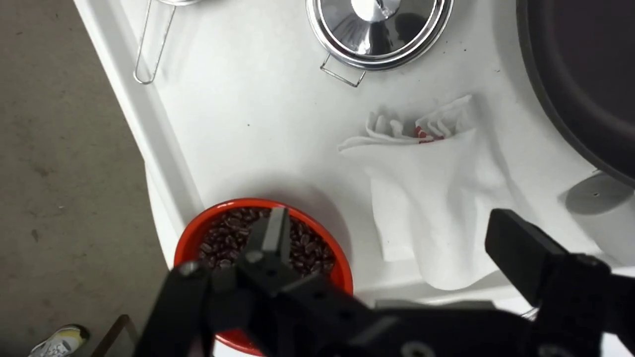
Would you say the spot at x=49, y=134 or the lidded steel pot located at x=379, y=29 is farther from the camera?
The spot at x=49, y=134.
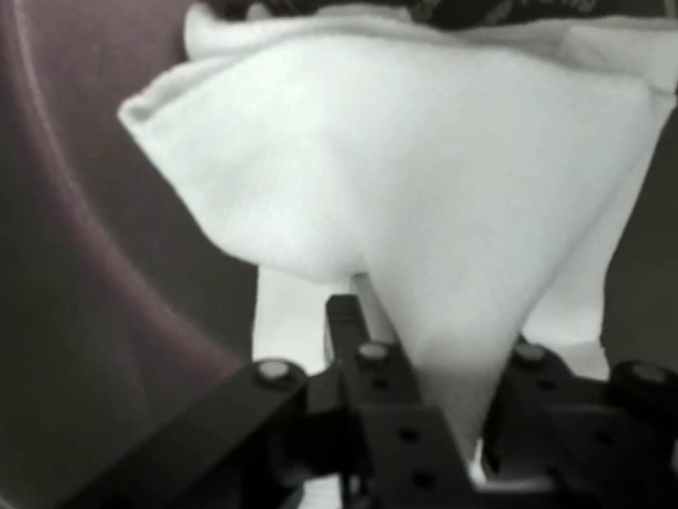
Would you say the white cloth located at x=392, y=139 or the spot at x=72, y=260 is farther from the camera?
The spot at x=72, y=260.
